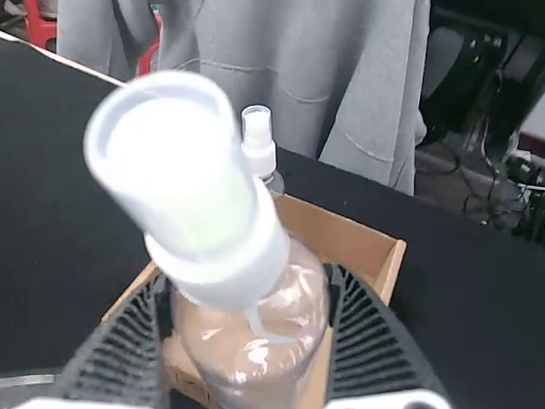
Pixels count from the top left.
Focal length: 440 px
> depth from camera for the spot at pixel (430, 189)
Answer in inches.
About 52.1 inches
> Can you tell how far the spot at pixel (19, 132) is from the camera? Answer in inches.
About 17.2 inches
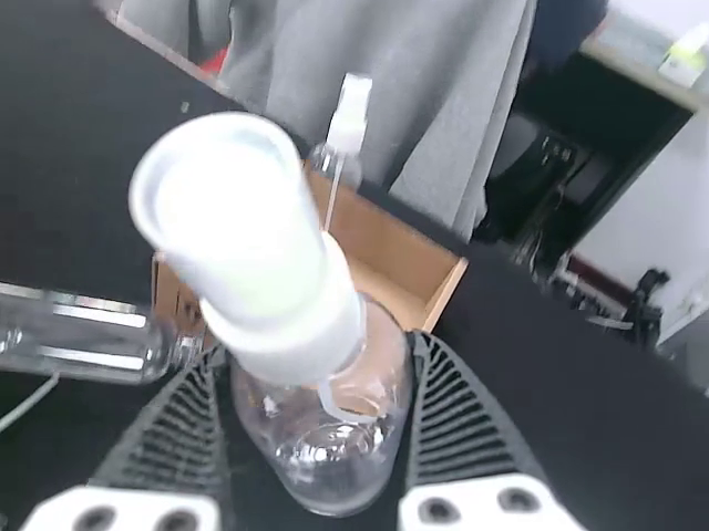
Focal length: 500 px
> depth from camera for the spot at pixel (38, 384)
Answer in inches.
About 10.5 inches
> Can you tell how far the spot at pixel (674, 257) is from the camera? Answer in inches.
About 55.3 inches
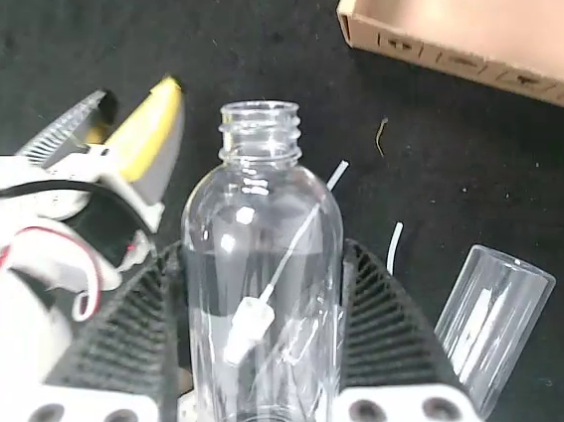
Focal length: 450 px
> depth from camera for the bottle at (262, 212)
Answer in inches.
About 4.6 inches
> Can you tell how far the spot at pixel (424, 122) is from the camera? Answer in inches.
About 10.3 inches
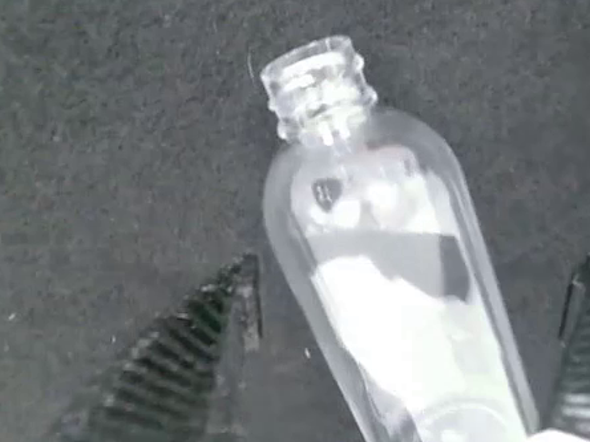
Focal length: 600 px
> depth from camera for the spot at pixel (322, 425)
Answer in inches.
About 7.0 inches
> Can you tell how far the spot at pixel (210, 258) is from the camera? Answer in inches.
About 6.0 inches
